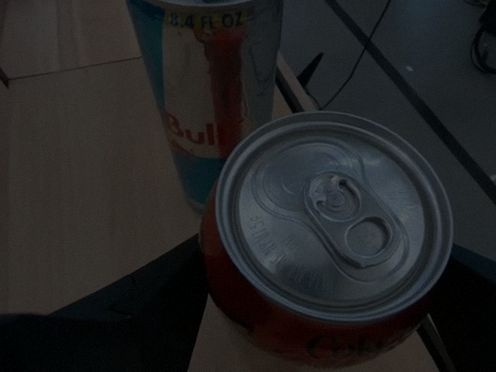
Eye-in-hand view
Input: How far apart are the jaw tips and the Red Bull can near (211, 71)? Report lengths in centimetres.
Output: 6.8 cm
